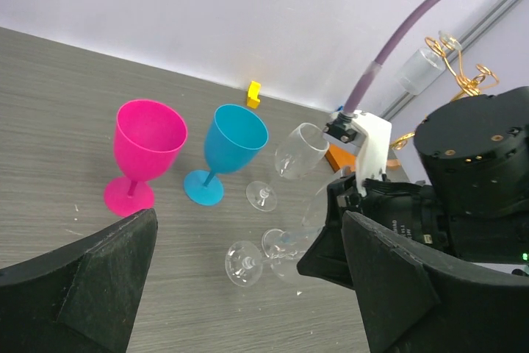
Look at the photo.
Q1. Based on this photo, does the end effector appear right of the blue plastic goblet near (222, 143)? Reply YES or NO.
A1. YES

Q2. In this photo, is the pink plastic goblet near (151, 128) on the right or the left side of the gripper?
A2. Left

